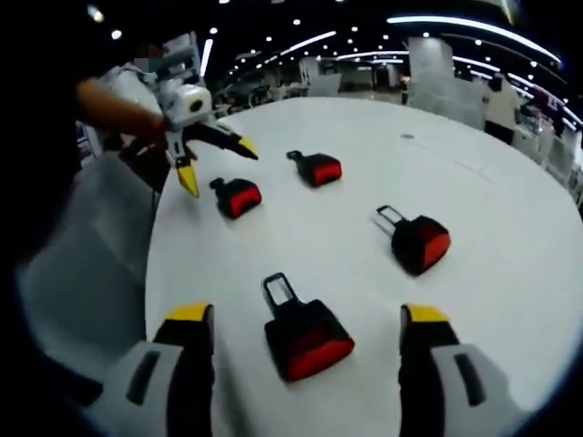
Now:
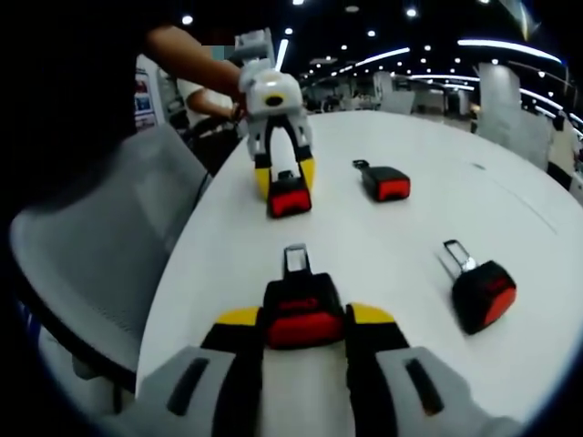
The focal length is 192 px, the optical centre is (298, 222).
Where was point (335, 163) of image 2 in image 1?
[270, 158]
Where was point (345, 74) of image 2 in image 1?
[270, 64]
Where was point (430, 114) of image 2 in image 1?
[359, 90]
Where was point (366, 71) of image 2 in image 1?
[291, 58]
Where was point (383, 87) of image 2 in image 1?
[310, 72]
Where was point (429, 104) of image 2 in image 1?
[357, 81]
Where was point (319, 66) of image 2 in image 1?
[243, 60]
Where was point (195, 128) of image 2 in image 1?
[131, 147]
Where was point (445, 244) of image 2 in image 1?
[379, 210]
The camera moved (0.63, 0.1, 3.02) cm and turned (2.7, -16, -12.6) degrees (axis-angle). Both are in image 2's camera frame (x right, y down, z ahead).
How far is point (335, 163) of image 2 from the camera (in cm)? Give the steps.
Match in image 1: (270, 158)
Lens distortion: small
With the camera's turn undone = (270, 158) rotated by (-2.7, 16, 12.6) degrees = (337, 169)
Parallax in y = 169 - 163 = 6 px, too small to triangulate
Depth: about 36.0 cm
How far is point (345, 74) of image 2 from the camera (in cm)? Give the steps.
Match in image 1: (270, 64)
Lens distortion: too large to triangulate
Depth: about 462.4 cm
